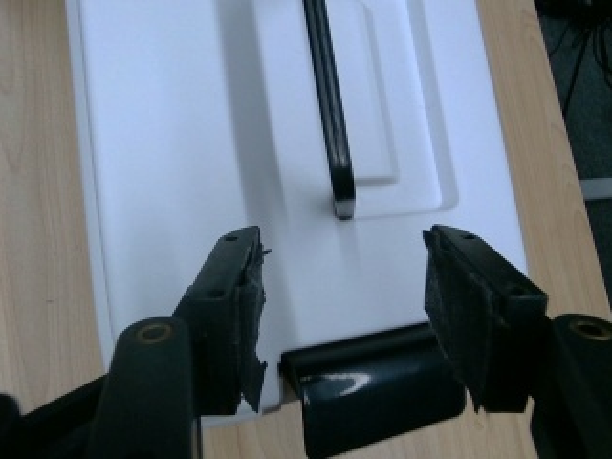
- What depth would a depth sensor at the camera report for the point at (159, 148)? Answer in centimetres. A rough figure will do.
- 17 cm
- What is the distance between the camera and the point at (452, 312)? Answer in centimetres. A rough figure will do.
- 9 cm
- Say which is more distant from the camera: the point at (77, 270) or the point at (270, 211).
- The point at (77, 270)
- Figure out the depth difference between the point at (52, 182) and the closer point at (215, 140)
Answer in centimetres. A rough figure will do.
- 8 cm
